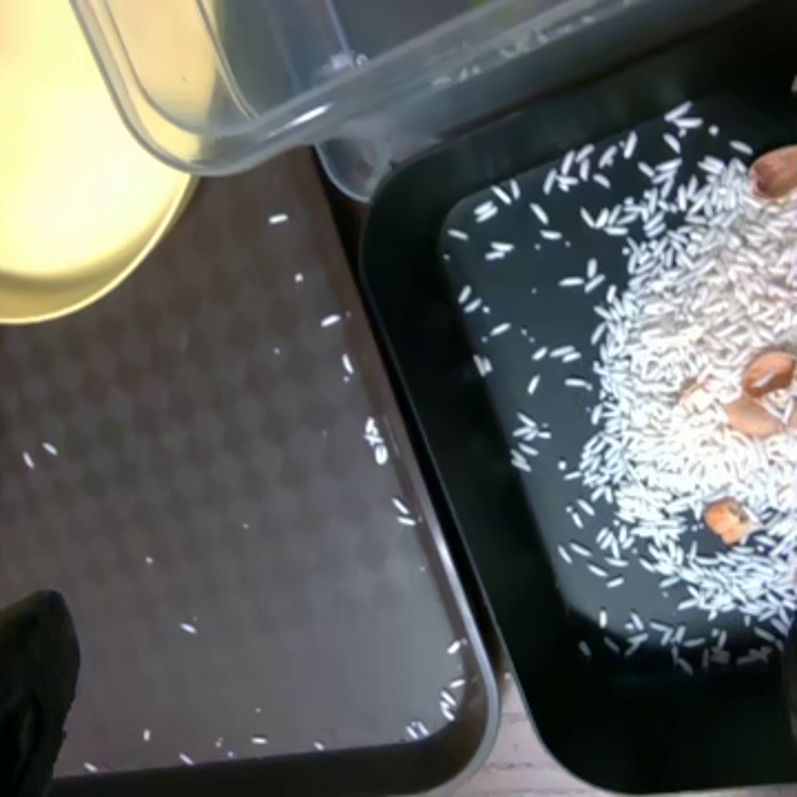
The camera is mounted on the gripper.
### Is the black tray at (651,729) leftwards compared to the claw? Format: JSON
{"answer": false}

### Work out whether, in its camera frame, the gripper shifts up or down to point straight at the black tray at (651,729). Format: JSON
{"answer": "down"}

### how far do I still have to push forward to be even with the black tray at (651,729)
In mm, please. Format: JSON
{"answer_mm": 86}

